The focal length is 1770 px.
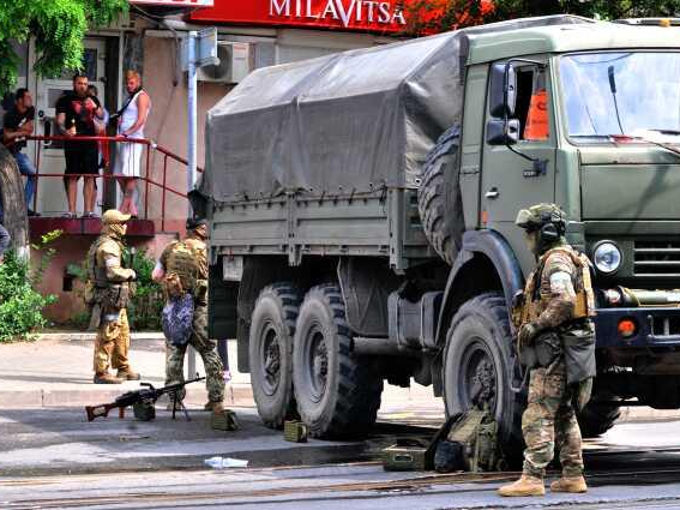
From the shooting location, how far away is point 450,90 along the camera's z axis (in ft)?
43.5

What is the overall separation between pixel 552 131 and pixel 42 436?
5276mm

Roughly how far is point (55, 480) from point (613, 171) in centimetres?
408

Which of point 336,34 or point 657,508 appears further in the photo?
point 336,34

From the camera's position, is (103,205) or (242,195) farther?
(103,205)

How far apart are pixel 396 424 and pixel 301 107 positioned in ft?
10.1

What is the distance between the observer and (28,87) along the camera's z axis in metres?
24.8

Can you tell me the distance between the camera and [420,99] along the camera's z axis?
13183 millimetres

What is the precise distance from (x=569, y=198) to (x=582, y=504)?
6.99 ft

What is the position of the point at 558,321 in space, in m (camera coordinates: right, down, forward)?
(1.28, 0.39, 10.38)

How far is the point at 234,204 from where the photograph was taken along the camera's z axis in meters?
16.5

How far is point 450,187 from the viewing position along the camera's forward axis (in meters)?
12.6

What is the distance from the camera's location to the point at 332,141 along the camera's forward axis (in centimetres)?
1445

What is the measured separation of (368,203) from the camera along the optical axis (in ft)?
44.9

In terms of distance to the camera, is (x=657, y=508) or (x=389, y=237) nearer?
(x=657, y=508)

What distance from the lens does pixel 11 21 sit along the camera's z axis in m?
20.4

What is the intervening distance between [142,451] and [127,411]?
343 cm

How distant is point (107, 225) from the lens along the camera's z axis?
1806 cm

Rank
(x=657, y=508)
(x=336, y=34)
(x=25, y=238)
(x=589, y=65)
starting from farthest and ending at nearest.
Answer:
(x=336, y=34)
(x=25, y=238)
(x=589, y=65)
(x=657, y=508)

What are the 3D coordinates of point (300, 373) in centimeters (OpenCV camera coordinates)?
(-33, 100, 1497)

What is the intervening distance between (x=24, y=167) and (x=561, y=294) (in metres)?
14.3

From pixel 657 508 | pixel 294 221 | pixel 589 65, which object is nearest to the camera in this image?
pixel 657 508

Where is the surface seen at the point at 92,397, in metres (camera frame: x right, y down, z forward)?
(-2.44, 1.41, 17.49)
